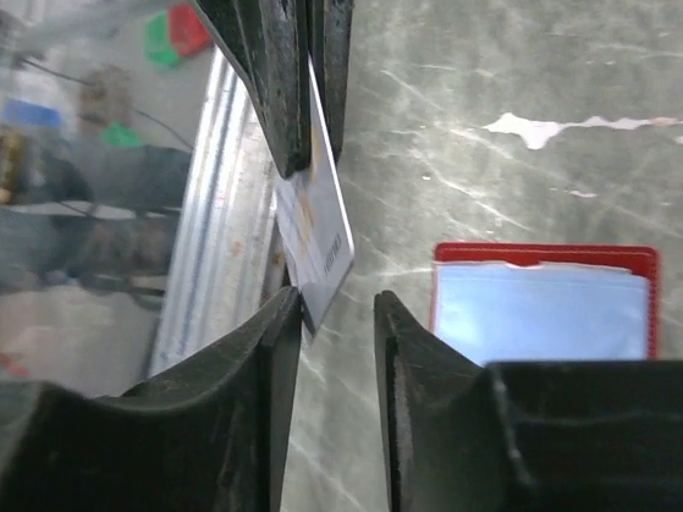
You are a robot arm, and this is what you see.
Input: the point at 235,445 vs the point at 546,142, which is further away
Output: the point at 546,142
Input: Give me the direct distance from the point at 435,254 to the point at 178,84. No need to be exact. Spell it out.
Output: two hundred eighty-six millimetres
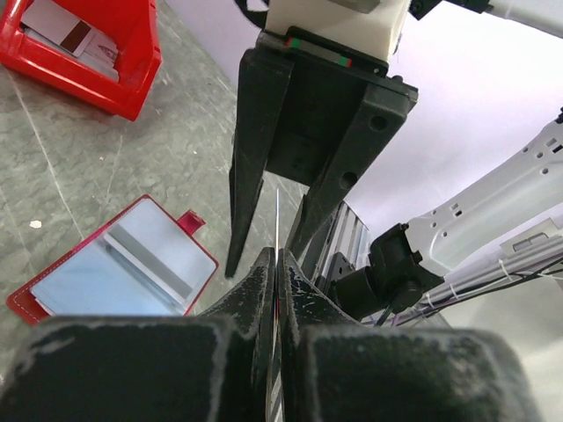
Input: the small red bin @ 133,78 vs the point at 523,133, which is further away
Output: the point at 523,133
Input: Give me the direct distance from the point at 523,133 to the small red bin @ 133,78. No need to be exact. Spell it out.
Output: six hundred seventeen millimetres
